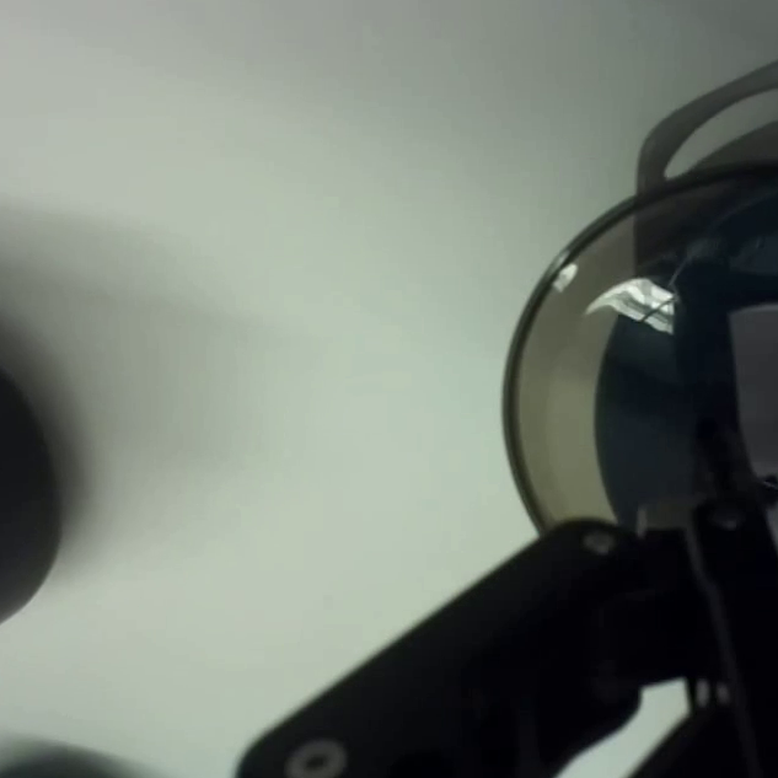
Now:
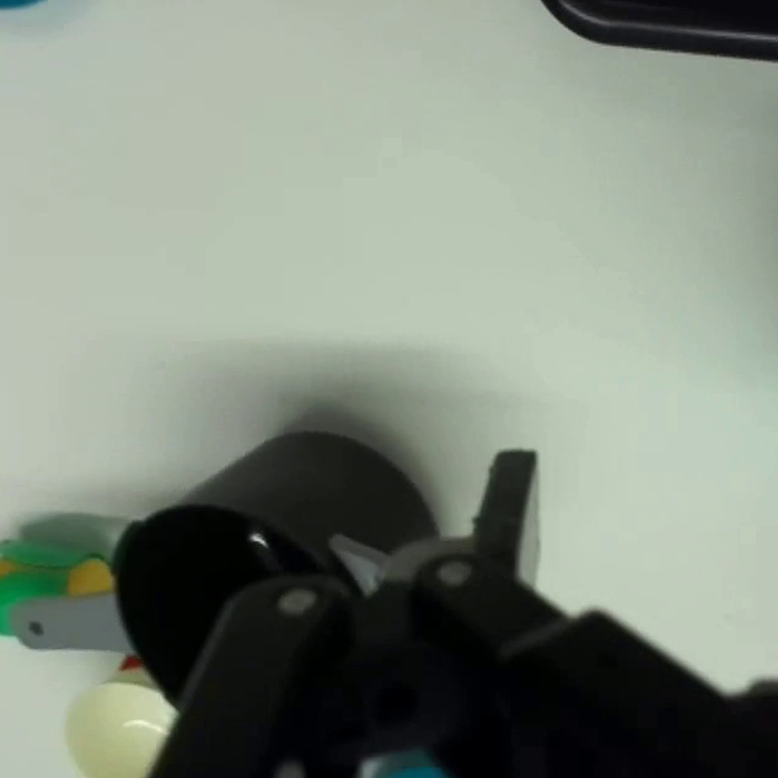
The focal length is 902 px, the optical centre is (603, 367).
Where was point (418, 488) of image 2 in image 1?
[56, 422]
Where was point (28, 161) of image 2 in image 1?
out of view
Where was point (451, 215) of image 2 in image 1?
[143, 28]
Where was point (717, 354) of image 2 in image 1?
[494, 301]
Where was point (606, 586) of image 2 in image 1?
[303, 604]
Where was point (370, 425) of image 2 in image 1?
out of view
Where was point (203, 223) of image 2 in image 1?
out of view
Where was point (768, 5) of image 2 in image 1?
out of view
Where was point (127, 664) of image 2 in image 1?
out of view
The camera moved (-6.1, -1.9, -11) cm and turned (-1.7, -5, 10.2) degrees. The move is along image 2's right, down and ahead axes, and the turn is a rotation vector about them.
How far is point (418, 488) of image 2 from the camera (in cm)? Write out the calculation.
Same point in image 1: (56, 422)
Lens distortion: small
With the camera's turn undone = (56, 422) rotated by (1.7, 5, -10.2) degrees = (174, 478)
Parallax in x = 174 - 418 = -244 px
Pixels from centre = 174 - 603 = -429 px
Depth = (focal length * move right - pixels from centre * move ahead) / parallax = (902 * (-6.1) - (-429) * (-11)) / (-244) = (-5502.2 - 4719) / (-244) = -10221.2 / (-244) = 41.9 cm
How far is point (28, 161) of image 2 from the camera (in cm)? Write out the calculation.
Same point in image 1: out of view, so can't triangulate
Estimated depth ≈ 39.5 cm
